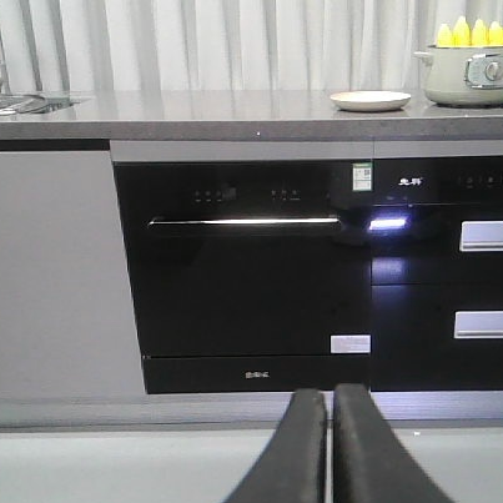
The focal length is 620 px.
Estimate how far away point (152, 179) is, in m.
1.39
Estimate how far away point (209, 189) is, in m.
1.40
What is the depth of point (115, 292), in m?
1.49
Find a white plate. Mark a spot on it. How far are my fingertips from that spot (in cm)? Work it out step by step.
Where the fingertips would meet: pixel (326, 428), depth ≈ 12.0 cm
White plate: pixel (347, 100), depth ≈ 141.9 cm
Forward = object depth − fingertip depth = 141.9 − 12.0 = 129.9 cm
Right of the fingertips ≈ 5.1 cm
Down from the fingertips ≈ -43.0 cm
Straight-line distance = √(forward² + right² + down²) = √(129.9² + 5.1² + (-43.0)²) = 136.9 cm
